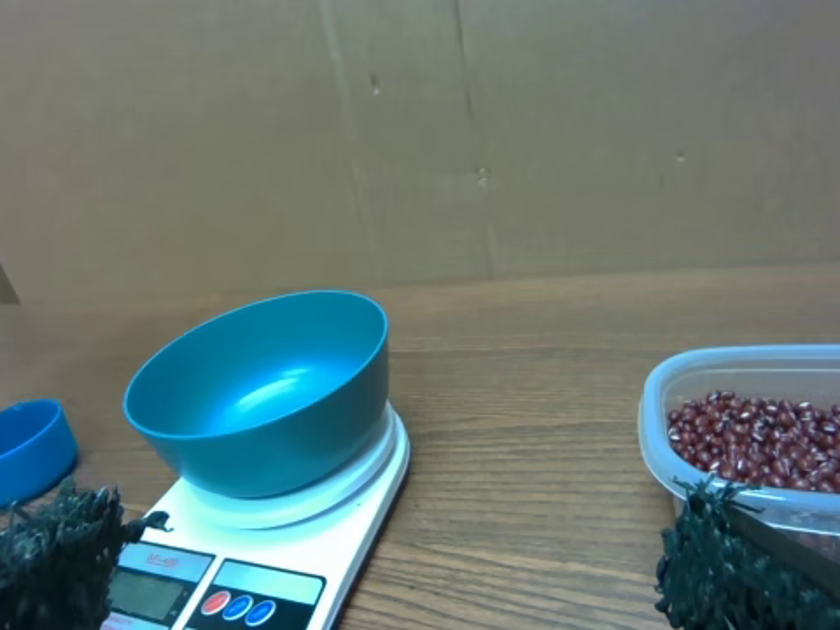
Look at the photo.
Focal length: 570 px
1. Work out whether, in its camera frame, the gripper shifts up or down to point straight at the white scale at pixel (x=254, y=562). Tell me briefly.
Down, in the camera frame.
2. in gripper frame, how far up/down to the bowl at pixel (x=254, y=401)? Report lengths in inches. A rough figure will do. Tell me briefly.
Move 6 inches down.
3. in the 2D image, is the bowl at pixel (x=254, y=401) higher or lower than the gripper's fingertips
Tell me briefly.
The bowl at pixel (x=254, y=401) is higher in the 2D image.
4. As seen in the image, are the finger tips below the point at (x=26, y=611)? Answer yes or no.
No.
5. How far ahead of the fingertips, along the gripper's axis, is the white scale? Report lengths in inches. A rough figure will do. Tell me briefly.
Estimated 6 inches.
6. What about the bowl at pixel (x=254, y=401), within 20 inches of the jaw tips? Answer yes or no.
yes
